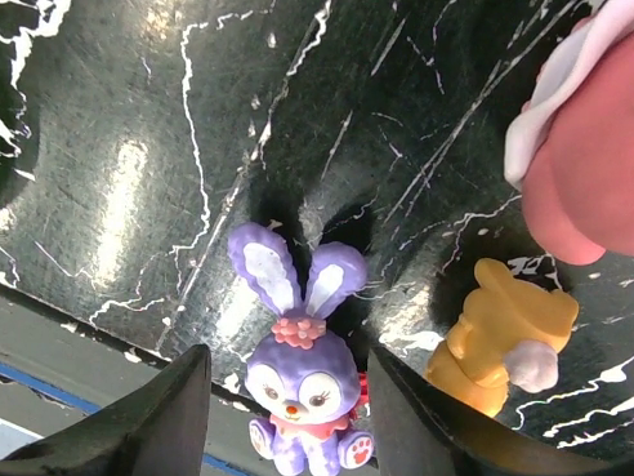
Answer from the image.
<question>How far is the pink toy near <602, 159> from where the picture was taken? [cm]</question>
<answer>8.0</answer>
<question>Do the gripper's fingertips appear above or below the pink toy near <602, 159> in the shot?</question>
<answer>below</answer>
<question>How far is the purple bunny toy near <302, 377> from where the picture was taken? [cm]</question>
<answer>14.3</answer>
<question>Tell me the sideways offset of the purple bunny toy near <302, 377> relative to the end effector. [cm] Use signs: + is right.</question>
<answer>0.4</answer>
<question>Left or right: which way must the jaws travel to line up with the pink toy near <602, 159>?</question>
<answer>right</answer>
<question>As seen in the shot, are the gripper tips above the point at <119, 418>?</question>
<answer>yes</answer>
